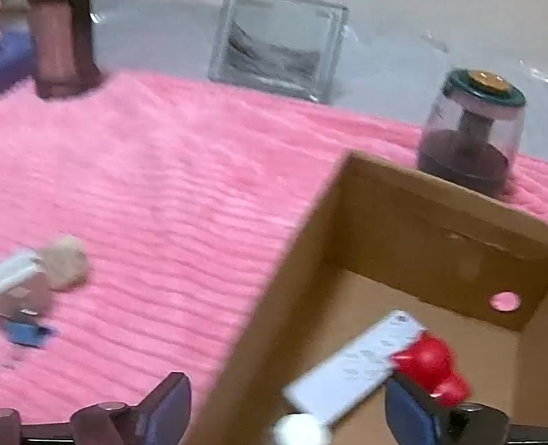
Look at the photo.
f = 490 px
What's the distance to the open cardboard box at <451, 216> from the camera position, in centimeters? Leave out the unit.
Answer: 40.0
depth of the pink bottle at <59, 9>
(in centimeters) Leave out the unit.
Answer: 71.2
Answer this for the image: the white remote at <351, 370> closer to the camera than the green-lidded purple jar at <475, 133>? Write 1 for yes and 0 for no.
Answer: 1
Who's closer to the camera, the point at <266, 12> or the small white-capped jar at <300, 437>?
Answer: small white-capped jar at <300, 437>
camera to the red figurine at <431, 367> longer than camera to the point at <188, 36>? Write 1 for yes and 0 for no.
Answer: 0
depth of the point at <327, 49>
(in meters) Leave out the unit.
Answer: 0.812
